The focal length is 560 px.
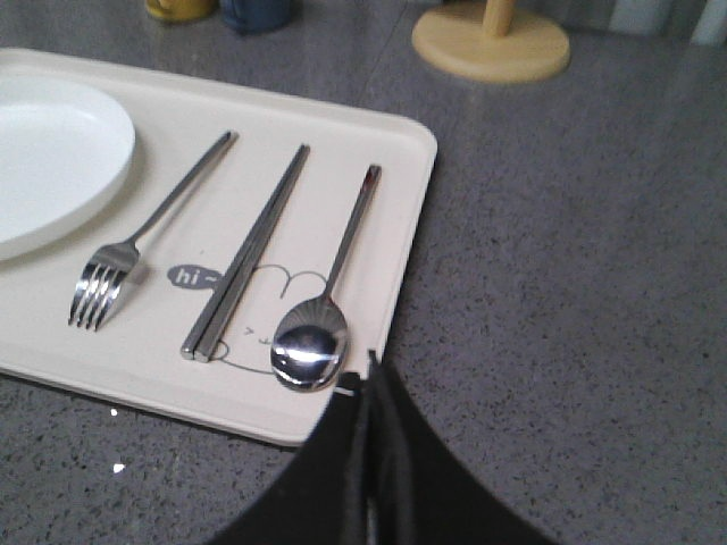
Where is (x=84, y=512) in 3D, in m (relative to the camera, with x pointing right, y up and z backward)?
(-0.108, -0.099, -0.221)

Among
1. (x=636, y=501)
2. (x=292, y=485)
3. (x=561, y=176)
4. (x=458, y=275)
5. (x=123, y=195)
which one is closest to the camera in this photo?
(x=292, y=485)

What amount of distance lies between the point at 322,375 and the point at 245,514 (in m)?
0.199

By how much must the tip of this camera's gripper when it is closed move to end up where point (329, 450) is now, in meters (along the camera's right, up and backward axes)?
(-0.007, 0.004, 0.034)

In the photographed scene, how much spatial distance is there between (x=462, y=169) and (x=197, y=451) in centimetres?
26.0

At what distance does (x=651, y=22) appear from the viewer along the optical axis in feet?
1.900

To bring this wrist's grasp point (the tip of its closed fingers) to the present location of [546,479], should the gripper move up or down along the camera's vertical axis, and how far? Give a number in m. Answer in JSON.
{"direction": "down", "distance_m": 0.062}

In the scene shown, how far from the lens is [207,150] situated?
0.397 m

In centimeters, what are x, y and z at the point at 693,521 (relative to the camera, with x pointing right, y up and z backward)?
(13.6, -10.7, -23.0)

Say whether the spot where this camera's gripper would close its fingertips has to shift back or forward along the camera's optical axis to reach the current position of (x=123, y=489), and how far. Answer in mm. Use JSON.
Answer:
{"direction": "forward", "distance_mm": 112}

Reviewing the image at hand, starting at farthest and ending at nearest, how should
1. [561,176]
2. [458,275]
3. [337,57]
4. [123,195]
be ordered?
[337,57], [561,176], [123,195], [458,275]

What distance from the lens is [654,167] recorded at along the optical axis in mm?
415

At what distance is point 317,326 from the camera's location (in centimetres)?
27.5

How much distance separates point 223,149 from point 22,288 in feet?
0.525

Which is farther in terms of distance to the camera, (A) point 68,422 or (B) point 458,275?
(B) point 458,275

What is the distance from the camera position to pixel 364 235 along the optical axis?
34.3 centimetres

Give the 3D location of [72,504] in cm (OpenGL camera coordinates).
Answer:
(-11.4, -9.7, -22.3)

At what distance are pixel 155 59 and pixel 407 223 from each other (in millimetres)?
292

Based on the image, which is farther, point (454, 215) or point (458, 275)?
point (454, 215)

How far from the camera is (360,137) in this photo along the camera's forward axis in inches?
16.48

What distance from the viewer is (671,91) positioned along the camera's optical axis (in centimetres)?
50.2

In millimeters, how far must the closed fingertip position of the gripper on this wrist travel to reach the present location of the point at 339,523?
52

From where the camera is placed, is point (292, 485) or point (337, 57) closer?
point (292, 485)

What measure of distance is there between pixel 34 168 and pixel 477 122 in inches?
12.62

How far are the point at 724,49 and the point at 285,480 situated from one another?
2.200 feet

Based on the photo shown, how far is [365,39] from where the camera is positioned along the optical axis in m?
0.544

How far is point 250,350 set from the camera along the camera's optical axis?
0.915ft
